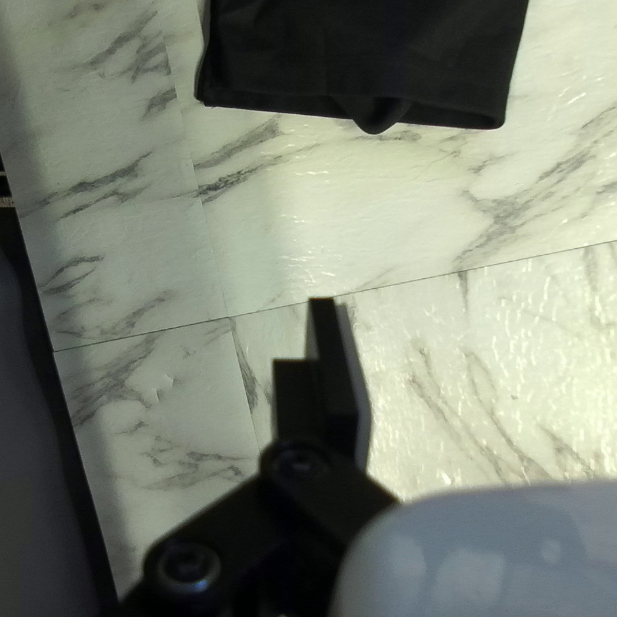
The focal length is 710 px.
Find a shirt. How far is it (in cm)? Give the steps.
Pixel: (363, 39)
Edge pixels: (205, 47), (518, 47)
Span in pixels = 518 - 205 = 313 px
Actual span ≈ 21.6 cm
Depth = focal length × actual span / span in pixels = 710 × 21.6 / 313 = 49.0 cm
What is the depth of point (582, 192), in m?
0.481
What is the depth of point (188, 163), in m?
0.539
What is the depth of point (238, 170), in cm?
53.2
